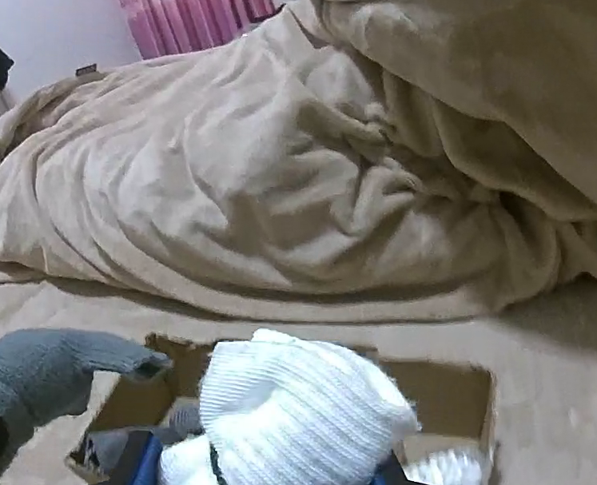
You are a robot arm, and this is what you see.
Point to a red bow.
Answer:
I can't answer that: there isn't a red bow in the photo.
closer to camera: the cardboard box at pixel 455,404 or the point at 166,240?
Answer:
The cardboard box at pixel 455,404 is nearer the lens.
